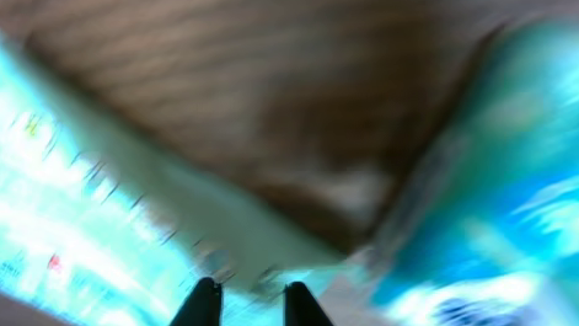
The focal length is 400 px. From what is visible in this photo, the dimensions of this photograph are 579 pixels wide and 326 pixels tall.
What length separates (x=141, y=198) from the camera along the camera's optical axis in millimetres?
102

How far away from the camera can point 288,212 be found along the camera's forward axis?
0.124 m

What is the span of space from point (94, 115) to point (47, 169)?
0.80 inches

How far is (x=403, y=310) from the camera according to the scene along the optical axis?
0.321 feet

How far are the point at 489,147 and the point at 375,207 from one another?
0.043 metres

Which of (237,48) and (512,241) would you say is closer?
(512,241)

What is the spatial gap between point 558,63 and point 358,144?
0.050m

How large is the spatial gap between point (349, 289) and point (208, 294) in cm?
6.2

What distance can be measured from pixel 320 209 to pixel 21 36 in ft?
0.358

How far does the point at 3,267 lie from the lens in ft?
0.396

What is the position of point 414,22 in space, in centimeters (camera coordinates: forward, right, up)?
(9.8, 3.0, 3.4)

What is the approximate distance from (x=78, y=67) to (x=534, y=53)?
0.395ft

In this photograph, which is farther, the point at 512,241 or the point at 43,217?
the point at 43,217

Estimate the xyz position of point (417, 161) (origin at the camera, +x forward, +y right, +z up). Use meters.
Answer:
(0.110, 0.034, 0.000)

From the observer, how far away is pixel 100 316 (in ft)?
0.409

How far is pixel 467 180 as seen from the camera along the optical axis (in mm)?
84

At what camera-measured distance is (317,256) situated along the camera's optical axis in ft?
0.379

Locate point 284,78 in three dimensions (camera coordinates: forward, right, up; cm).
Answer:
(10.9, -0.1, 2.3)

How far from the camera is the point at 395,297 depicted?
0.321ft

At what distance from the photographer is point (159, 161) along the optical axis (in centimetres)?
11.9
